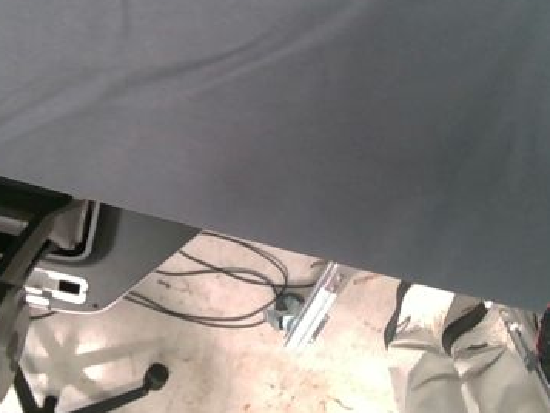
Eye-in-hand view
How far is pixel x=191, y=296 from me, looking through this camera?
around 4.6 feet

How far is pixel x=43, y=336 from me, looking through this camera?
around 4.8 feet

How far is pixel x=217, y=259 from me, looking through this camera?
around 4.4 feet

